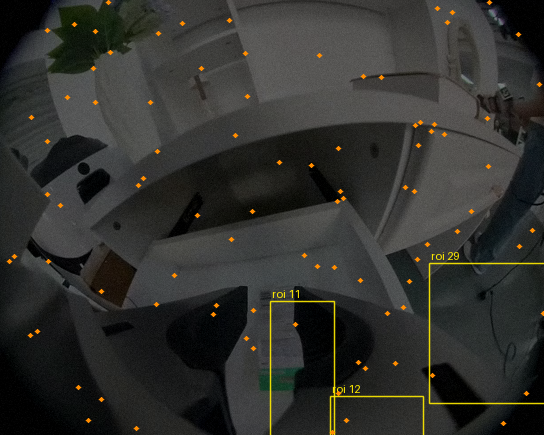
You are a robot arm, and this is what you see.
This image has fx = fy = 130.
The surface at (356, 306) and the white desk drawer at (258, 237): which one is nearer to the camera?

It looks like the surface at (356, 306) is nearer.

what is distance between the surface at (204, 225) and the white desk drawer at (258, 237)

It's about 12.6 inches.

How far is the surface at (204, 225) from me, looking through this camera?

Depth: 16.8 inches.

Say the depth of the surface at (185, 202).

13.5 inches, roughly.

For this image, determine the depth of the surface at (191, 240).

Approximately 7.3 inches.

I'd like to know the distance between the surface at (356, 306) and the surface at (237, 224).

Straight line: 6.2 inches.

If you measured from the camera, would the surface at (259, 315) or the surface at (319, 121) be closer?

That's the surface at (319, 121).

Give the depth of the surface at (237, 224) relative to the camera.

7.0 inches or so.

